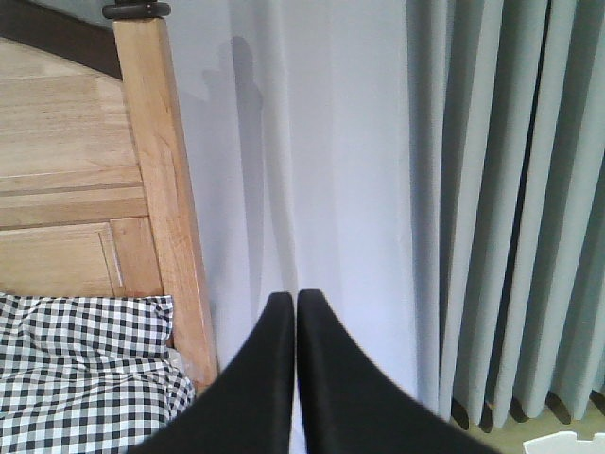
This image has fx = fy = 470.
What is the Euclidean distance between the surface at (541, 405) and the surface at (75, 164)? No need to be exact.
=> 123 cm
Need to know how much deeper the surface at (448, 249) is than the surface at (93, 61). No need to be exact.
=> 35 cm
Camera-wise, the surface at (444, 233) or the surface at (541, 405), which is closer?
=> The surface at (444, 233)
